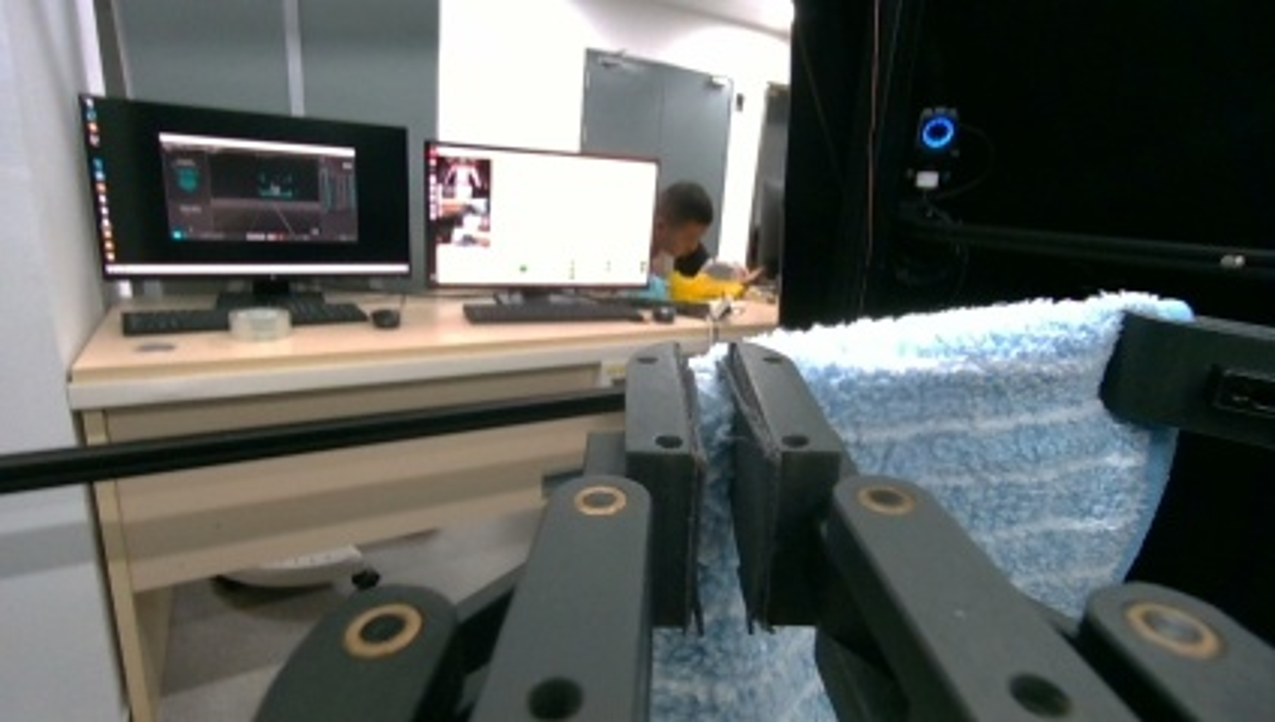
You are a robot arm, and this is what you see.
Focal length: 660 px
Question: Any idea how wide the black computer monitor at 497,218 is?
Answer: 0.349 m wide.

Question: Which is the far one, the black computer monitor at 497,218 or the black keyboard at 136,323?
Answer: the black computer monitor

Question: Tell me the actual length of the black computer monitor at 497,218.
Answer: 0.591 m.

